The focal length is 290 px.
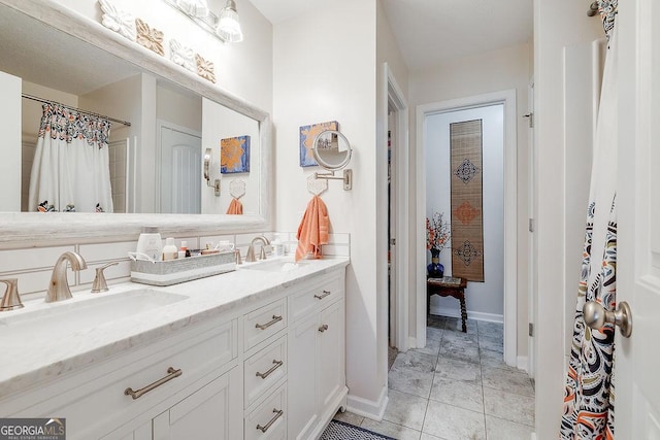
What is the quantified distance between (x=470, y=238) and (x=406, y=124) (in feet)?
5.17

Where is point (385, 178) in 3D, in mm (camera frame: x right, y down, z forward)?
(367, -274, 1914)

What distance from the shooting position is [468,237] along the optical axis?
130 inches

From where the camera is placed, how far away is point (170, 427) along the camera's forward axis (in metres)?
0.75

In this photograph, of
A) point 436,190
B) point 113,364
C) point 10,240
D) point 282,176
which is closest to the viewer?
point 113,364

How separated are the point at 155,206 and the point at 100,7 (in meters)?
0.80

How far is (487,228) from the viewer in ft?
10.6

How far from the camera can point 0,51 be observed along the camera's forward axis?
91 cm

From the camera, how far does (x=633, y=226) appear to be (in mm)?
559

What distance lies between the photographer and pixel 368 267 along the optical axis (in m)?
1.76

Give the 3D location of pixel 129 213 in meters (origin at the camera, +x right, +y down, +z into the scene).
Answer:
(-0.85, -0.03, 1.23)

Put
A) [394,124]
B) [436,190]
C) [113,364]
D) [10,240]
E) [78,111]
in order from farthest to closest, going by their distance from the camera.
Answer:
[436,190] > [394,124] > [78,111] > [10,240] > [113,364]

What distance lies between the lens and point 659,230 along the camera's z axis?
18.8 inches

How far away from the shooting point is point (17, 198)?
93 centimetres

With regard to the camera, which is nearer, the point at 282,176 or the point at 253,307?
the point at 253,307

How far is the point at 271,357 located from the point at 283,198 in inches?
45.2

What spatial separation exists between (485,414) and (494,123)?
283 cm

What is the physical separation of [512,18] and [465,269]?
238cm

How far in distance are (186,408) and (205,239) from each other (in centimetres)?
95

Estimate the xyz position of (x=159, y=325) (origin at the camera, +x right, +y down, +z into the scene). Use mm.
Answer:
(-419, 258, 707)

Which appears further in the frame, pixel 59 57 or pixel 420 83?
pixel 420 83

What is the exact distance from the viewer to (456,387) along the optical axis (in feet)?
6.52

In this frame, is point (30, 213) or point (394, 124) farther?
point (394, 124)
